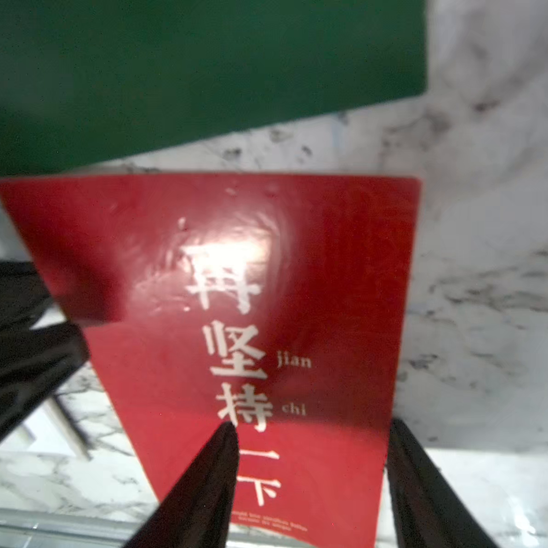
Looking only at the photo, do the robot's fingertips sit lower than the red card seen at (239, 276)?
yes
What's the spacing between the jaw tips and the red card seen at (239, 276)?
5.6 centimetres
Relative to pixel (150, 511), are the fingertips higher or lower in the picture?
higher
